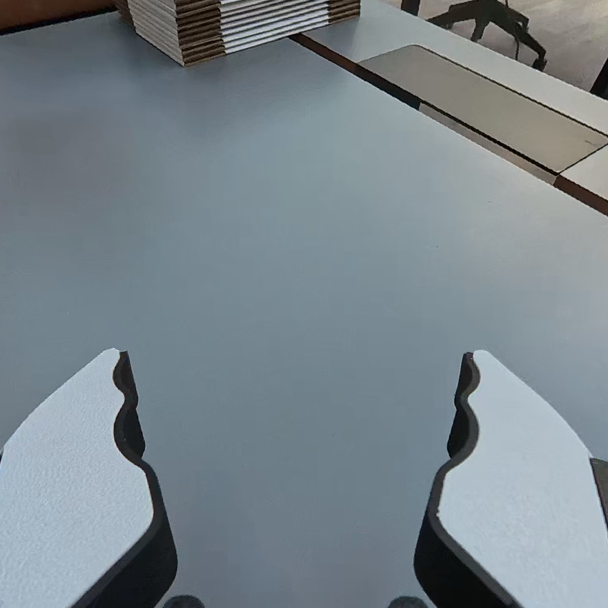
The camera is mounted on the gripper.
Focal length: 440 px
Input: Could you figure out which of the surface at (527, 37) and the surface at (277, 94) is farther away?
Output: surface at (527, 37)
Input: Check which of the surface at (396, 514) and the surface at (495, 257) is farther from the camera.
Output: surface at (495, 257)
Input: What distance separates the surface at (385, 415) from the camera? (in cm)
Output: 23.2
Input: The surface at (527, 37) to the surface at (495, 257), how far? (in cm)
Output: 243.6
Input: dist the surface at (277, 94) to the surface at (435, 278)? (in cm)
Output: 27.5
